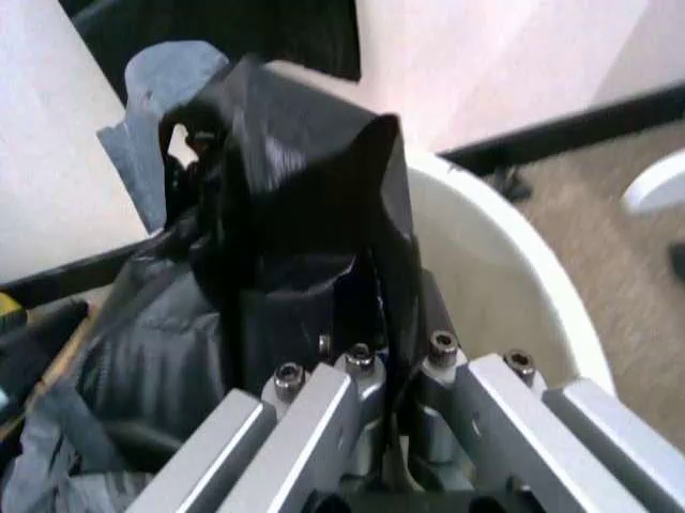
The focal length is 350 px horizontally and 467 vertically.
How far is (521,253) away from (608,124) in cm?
49.8

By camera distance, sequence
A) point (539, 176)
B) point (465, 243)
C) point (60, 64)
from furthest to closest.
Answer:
1. point (539, 176)
2. point (60, 64)
3. point (465, 243)

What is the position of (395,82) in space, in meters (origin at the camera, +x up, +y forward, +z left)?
(0.173, 0.458, -0.077)

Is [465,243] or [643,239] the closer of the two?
[465,243]

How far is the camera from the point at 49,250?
0.571m

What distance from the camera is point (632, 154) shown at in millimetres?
518

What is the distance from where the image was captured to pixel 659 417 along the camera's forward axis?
0.349 metres

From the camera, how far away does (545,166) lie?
0.545 metres

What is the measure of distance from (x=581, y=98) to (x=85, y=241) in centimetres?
78.2

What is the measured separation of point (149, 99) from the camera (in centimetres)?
16.3

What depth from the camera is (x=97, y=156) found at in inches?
18.92

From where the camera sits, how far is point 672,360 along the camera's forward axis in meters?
0.371

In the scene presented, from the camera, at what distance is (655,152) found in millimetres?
511

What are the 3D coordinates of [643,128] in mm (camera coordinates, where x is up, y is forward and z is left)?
(149, 531, -475)

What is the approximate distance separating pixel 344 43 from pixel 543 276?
26.5 centimetres

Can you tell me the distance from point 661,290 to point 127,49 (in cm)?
63.1

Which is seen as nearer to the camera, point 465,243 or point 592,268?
point 465,243

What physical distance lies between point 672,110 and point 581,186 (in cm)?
16.7

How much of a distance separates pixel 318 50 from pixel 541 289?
11.45 inches

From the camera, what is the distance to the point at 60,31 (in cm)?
38.8

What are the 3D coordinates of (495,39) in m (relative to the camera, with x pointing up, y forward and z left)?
(0.205, 0.432, -0.198)

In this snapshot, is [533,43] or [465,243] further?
[533,43]

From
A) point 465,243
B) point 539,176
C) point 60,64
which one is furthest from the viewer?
point 539,176
